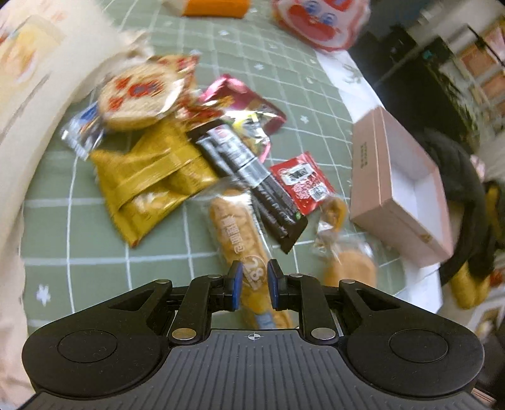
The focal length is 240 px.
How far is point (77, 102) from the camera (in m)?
0.17
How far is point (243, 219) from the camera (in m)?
0.17
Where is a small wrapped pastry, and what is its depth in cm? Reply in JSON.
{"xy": [334, 214], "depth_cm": 25.2}
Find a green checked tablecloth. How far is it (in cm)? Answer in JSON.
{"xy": [79, 227], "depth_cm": 14.7}
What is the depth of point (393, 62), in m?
1.67
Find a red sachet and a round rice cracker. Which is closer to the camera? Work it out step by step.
Red sachet: pixel (301, 181), depth ~ 25.4 cm
Round rice cracker: pixel (138, 97), depth ~ 16.5 cm
Comparison: 16.5 < 25.4
Answer: round rice cracker
